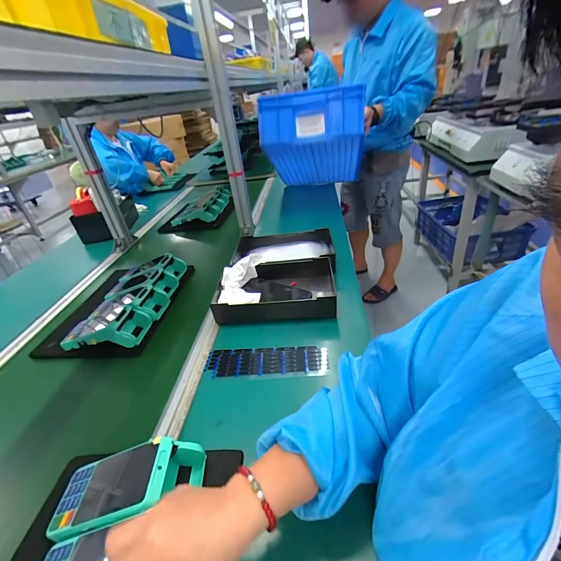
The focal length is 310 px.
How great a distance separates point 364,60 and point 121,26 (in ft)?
3.405

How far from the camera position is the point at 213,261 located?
1.050 m

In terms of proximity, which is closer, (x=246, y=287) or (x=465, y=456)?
(x=465, y=456)

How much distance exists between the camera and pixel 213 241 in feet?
3.467

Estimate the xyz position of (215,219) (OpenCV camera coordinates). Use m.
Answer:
(-0.246, -0.231, 1.156)

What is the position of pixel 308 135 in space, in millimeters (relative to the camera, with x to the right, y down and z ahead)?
(91, -465, 980)

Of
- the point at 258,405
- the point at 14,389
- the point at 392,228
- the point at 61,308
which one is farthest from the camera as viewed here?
the point at 392,228

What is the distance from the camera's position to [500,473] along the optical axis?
186mm

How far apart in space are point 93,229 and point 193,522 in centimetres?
118.3

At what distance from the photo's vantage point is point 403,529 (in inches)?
9.15

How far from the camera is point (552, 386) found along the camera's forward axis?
0.146 meters

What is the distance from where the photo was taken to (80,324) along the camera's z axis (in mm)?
689

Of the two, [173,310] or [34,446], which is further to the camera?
[173,310]

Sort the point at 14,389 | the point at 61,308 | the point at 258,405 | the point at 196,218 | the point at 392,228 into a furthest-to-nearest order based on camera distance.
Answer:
the point at 392,228
the point at 196,218
the point at 61,308
the point at 14,389
the point at 258,405

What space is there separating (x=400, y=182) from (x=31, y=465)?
158.5 cm

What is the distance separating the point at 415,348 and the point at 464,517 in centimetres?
12.5

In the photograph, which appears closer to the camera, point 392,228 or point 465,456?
point 465,456

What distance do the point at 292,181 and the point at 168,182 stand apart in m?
0.831

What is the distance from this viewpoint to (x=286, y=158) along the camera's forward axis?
3.810 feet

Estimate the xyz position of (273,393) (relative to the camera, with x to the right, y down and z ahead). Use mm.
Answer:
(-11, 179, 485)

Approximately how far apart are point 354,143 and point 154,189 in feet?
3.999

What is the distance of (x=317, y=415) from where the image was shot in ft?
1.060

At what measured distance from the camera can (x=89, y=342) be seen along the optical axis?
61.7 centimetres
